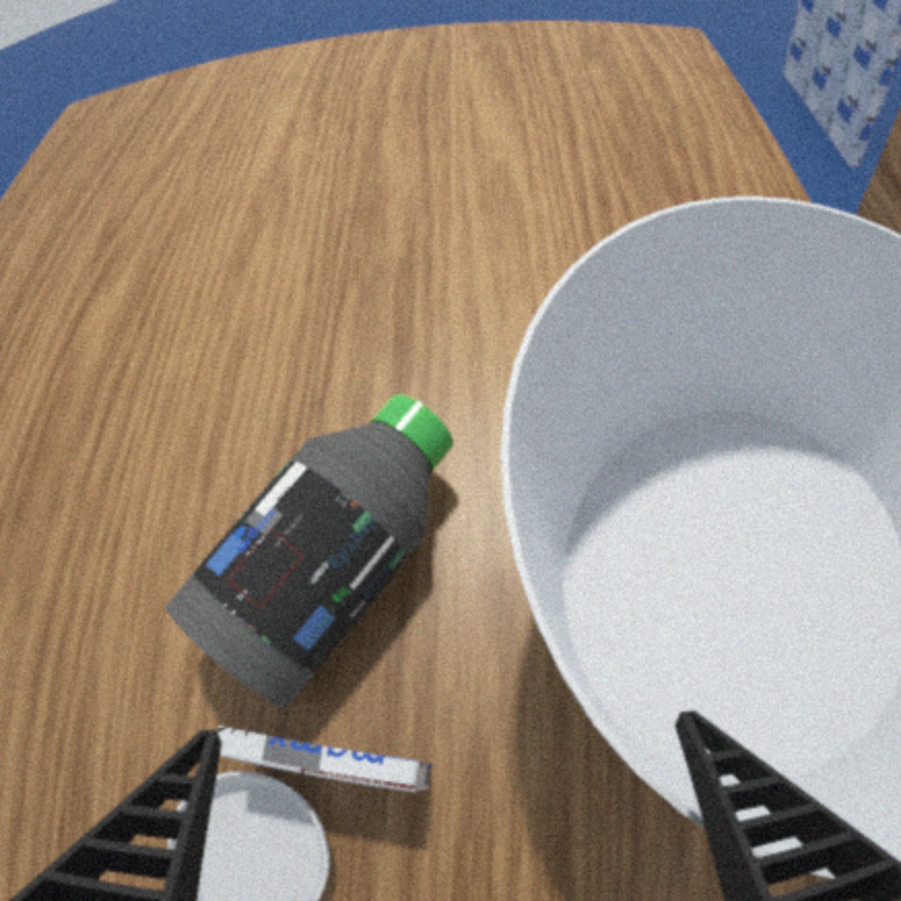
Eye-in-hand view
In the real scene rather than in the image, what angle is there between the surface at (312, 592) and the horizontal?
approx. 43°

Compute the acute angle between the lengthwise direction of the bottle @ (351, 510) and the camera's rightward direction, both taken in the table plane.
approx. 54°

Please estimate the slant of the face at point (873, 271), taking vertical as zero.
approx. 10°

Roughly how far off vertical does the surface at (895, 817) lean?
approx. 12°

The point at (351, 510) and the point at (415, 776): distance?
approx. 8.4 cm

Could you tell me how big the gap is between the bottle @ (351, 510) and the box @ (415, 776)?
approx. 1.1 cm

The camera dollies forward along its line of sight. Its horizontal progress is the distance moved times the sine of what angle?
approx. 29°

